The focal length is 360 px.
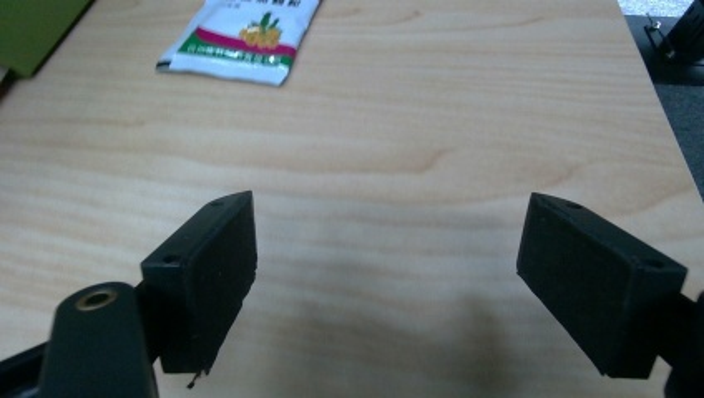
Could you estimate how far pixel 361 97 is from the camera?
0.165 meters

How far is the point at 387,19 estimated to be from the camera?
195 mm

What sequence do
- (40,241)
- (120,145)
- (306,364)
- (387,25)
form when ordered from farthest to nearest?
(387,25)
(120,145)
(40,241)
(306,364)

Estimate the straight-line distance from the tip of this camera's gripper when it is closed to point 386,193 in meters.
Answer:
0.027

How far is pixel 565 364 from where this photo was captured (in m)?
0.105

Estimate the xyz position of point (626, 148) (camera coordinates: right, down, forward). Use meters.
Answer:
(0.111, -0.020, 0.144)

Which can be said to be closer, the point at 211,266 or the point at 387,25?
the point at 211,266

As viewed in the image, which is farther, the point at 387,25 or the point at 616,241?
the point at 387,25

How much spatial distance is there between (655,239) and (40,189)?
23.2 cm

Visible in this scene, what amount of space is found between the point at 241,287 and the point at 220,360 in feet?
0.128

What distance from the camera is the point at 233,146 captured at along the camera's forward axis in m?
0.153

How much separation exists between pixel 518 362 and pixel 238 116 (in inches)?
5.62

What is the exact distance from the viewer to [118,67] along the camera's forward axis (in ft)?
0.604

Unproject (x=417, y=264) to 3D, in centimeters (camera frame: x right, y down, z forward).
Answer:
(2.2, 2.2, 12.2)

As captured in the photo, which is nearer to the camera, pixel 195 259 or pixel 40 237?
pixel 195 259

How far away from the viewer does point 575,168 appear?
14.0 cm

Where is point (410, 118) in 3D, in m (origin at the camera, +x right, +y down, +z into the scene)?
(0.026, -0.035, 0.157)

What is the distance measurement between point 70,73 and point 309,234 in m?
0.158

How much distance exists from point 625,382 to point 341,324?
7.6cm

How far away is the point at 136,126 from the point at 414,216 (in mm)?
129

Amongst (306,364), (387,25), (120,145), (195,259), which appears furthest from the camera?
(387,25)

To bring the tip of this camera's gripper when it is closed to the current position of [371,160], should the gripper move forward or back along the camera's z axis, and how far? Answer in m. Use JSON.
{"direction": "forward", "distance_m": 0.034}

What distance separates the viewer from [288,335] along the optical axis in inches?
4.42

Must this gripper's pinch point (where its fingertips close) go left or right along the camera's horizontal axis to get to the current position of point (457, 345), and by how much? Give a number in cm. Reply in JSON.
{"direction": "right", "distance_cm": 2.3}

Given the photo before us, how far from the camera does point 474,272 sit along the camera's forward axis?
120 millimetres

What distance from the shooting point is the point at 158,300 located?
65 millimetres

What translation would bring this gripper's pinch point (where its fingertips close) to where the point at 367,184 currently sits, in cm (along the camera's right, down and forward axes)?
(-0.3, -1.2, 2.7)
